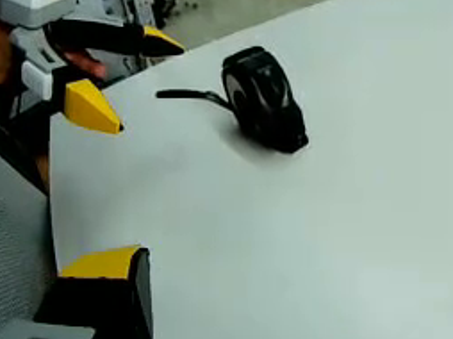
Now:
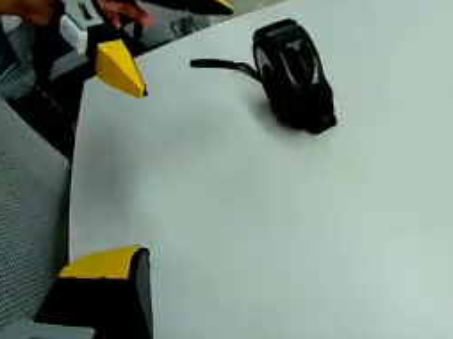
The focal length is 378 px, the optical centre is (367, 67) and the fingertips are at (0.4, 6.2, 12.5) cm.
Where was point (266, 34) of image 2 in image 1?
[237, 61]
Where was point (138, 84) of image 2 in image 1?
[113, 119]
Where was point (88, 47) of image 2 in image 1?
[54, 88]
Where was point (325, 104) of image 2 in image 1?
[296, 125]
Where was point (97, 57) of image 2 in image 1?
[66, 97]
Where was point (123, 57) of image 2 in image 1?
[94, 94]
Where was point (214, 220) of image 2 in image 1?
[202, 241]
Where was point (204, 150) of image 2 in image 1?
[181, 177]
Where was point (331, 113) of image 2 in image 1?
[303, 133]
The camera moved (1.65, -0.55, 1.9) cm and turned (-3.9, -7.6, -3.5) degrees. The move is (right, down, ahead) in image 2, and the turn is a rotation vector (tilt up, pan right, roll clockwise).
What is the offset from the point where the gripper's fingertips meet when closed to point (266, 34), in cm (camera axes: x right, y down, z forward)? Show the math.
Match in image 1: (237, 61)
Lens distortion: too large to triangulate
Depth by eye ≈ 33.7 cm
Right of the camera ≈ -9.2 cm
Down from the camera ≈ -3.0 cm
From the fingertips = (right, down, depth) − fingertips = (-9.2, -3.0, 33.7) − (0.4, 6.2, 12.5) = (-9.6, -9.2, 21.2) cm
If I closed now, would that point be between the fingertips? no
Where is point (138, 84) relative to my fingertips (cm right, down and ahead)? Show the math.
Match in image 1: (113, 119)
Lens distortion: too large to triangulate
Depth by eye ≈ 22.0 cm
Right of the camera ≈ -15.3 cm
Down from the camera ≈ 1.1 cm
From the fingertips = (right, down, depth) − fingertips = (-15.3, 1.1, 22.0) − (0.4, 6.2, 12.5) = (-15.7, -5.1, 9.5) cm
If I closed now, would that point be between the fingertips? no
